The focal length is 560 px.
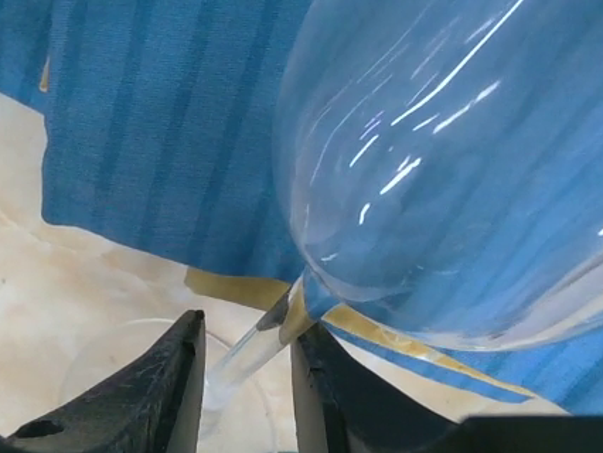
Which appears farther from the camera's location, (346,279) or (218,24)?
(346,279)

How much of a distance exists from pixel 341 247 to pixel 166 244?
4.1 centimetres

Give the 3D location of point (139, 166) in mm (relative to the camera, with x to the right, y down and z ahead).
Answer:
(-35, -13, 119)

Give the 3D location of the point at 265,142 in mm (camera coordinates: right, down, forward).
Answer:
(-8, -18, 119)

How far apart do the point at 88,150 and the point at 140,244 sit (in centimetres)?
2.4

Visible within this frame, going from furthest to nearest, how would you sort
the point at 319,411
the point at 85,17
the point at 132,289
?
the point at 132,289
the point at 85,17
the point at 319,411

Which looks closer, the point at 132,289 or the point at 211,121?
the point at 211,121

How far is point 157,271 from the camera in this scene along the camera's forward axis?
0.558ft

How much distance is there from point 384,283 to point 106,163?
0.069 metres

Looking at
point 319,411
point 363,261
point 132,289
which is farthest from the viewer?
point 132,289

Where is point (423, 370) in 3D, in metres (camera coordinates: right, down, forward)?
(0.033, 0.039, 0.151)

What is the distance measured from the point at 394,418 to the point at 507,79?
0.228 feet

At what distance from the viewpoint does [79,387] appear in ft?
0.687

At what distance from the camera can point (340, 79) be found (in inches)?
4.75

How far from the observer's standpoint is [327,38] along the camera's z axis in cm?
11.6

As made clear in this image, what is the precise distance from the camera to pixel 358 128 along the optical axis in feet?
0.404

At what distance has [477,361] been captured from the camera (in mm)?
141

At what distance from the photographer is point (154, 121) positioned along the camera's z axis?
0.381 feet

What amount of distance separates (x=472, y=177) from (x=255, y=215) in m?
0.047

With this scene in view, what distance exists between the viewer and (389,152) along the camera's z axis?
0.403 feet

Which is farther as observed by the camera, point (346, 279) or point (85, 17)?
point (346, 279)

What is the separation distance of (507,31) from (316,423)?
0.081m

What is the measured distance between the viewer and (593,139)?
4.48 inches
